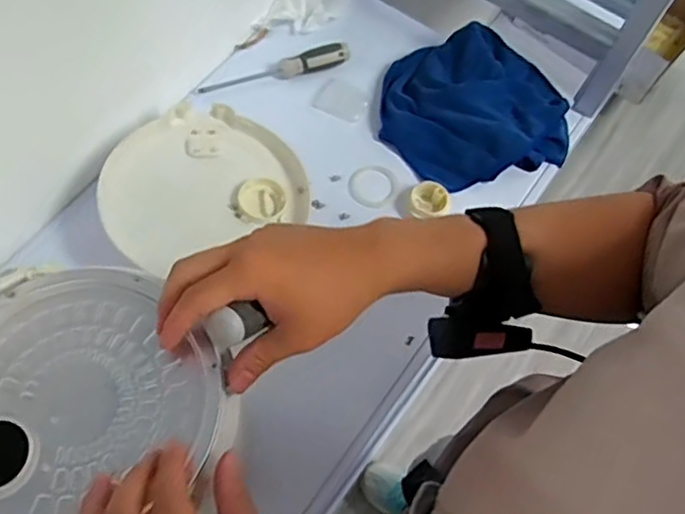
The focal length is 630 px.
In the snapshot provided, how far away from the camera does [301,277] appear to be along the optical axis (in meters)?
0.393

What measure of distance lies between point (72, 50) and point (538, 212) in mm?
575

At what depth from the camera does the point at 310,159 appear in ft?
2.408

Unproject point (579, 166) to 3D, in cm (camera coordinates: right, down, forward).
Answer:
(76.8, -29.3, 206.9)

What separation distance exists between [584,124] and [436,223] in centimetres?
46.2

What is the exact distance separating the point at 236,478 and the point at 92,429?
0.103 metres

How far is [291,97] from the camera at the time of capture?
2.515 feet

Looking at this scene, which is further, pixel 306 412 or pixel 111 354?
pixel 306 412

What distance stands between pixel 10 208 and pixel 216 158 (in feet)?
0.865

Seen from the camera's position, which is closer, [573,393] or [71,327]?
[573,393]

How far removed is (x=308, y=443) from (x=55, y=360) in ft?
1.462

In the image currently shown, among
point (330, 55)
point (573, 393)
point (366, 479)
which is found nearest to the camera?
point (573, 393)

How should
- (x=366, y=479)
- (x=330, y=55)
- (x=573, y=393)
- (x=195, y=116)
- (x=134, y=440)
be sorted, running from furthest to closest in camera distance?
(x=366, y=479) > (x=330, y=55) > (x=195, y=116) > (x=134, y=440) > (x=573, y=393)

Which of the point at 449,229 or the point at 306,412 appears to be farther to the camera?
the point at 306,412

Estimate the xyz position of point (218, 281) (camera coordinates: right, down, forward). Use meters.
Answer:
(-0.076, 0.015, 0.389)

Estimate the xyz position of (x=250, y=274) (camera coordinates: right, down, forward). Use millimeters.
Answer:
(-56, 10, 386)

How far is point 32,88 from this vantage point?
2.406ft

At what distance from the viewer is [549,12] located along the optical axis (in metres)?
0.758

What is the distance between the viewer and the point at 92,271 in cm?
44.6

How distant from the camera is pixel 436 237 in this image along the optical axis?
42.2 cm

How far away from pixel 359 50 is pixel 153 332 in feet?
1.698

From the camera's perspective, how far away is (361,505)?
1472 millimetres

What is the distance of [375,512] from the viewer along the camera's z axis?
146.8 cm
